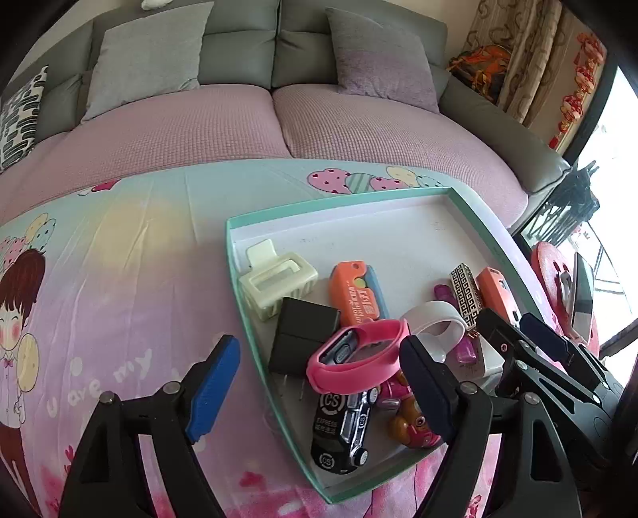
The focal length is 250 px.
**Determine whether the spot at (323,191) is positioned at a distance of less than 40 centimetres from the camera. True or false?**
True.

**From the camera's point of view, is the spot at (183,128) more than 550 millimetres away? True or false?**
False.

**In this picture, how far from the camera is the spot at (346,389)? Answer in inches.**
4.6 inches, roughly.

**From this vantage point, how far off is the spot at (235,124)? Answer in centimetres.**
Roughly 37.7 centimetres from the viewpoint.

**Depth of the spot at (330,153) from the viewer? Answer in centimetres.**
Around 39.3 centimetres.

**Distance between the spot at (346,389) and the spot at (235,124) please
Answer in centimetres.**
Straight line: 45.9 centimetres.

